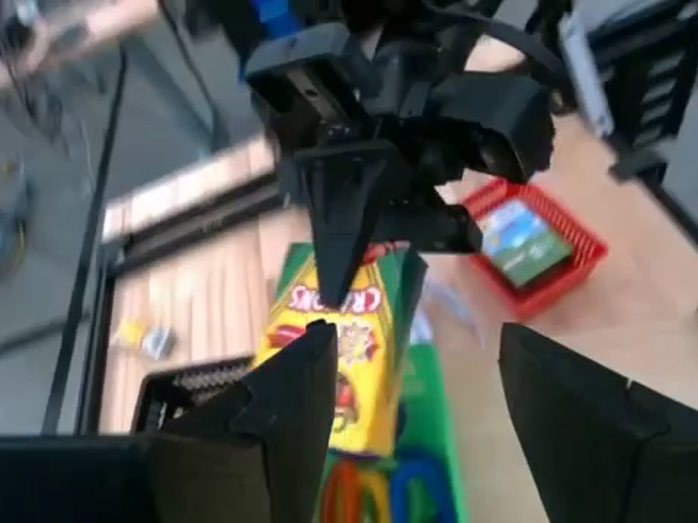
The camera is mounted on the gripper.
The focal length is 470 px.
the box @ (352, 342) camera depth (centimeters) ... 21.8
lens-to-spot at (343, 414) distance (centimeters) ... 19.5
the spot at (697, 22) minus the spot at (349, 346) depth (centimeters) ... 39.2
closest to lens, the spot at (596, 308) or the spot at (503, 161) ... spot at (503, 161)
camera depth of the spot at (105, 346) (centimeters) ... 68.7
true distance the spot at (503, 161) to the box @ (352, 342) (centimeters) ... 12.2
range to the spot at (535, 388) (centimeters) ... 8.4
